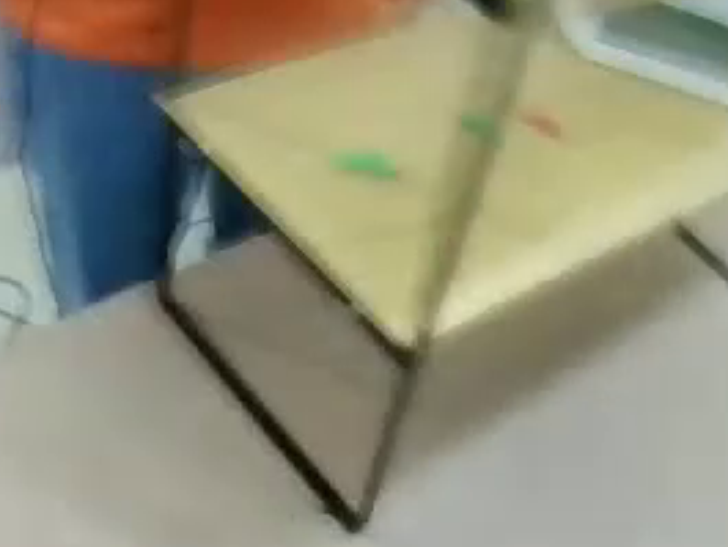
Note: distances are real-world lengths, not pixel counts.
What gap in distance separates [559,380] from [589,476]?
76mm

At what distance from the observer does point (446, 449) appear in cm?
59.5

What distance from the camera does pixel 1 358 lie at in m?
0.586

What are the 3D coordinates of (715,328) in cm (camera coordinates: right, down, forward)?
(26.4, 3.7, 71.7)

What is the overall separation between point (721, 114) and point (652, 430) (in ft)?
0.717

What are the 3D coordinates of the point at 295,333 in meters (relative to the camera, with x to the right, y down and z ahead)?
(-0.044, 0.037, 0.635)

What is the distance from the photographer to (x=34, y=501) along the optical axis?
0.523 metres

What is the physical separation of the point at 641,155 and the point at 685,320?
0.619 feet

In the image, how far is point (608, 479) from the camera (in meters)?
0.601

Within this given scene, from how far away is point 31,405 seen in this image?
22.29 inches

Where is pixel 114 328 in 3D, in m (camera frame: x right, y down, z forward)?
(-0.158, 0.031, 0.617)

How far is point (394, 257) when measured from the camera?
47.5 centimetres

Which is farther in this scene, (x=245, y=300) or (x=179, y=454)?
(x=245, y=300)

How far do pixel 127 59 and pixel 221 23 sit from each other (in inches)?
3.27

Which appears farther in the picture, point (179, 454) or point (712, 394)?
point (712, 394)

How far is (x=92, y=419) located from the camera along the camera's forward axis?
566 mm

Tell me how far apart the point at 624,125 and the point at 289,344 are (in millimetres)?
250

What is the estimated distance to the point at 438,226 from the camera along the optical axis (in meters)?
0.495

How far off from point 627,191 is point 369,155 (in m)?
0.148

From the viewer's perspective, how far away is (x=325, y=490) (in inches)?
22.01
